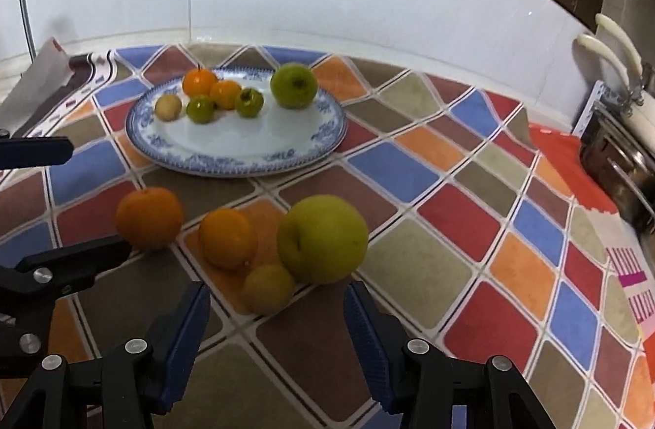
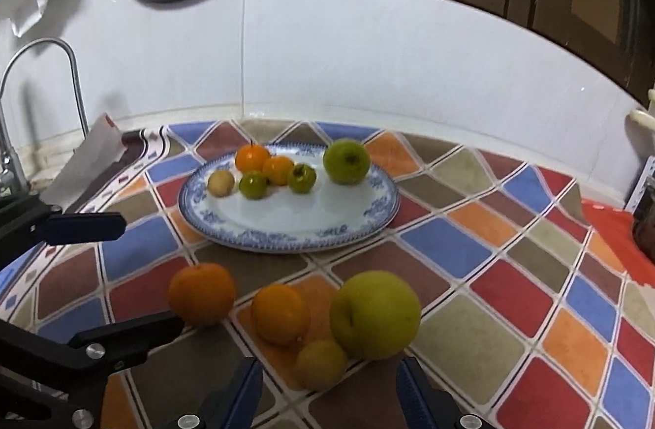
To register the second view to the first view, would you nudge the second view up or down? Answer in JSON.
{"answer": "up"}

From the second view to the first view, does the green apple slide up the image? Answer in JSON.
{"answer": "yes"}

